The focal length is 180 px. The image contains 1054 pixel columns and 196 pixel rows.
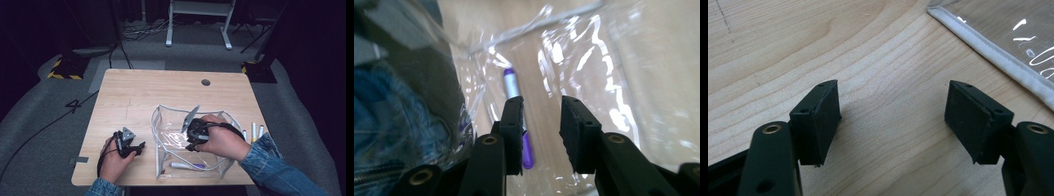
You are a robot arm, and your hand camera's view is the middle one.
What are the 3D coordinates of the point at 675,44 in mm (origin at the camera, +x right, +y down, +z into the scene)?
(205, -74, 244)

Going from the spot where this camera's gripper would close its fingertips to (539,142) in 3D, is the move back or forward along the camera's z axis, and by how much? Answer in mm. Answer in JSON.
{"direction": "forward", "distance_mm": 132}

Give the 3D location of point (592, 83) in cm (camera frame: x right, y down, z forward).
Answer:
(9.1, -2.0, 24.5)

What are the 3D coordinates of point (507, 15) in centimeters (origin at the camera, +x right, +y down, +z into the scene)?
(-2.8, -11.6, 24.9)

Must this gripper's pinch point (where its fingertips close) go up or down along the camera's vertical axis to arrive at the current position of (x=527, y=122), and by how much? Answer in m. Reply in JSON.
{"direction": "down", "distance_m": 0.027}

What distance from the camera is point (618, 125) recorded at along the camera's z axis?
0.244 meters

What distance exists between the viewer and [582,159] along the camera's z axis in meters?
0.076

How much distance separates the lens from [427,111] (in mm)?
291

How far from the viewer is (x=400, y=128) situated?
10.57 inches

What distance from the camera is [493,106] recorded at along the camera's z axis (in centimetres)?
24.7

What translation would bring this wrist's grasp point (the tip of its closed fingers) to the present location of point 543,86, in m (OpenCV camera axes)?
(0.015, -0.022, 0.134)

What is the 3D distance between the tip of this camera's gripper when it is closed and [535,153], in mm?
149

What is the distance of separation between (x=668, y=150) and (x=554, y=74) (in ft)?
0.620

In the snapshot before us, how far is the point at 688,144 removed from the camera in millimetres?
242

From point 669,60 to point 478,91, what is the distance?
26.9 centimetres

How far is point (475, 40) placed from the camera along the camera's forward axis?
24.8 centimetres

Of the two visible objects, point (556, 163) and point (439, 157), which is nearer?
point (556, 163)

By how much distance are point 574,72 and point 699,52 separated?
0.173m

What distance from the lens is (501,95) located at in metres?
0.247

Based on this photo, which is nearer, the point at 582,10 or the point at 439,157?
the point at 582,10

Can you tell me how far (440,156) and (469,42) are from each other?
18.0 cm

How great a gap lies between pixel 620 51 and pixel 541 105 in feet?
0.436

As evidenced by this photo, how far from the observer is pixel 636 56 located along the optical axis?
24.5cm

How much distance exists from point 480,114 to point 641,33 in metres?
0.251

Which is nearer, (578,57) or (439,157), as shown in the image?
(578,57)
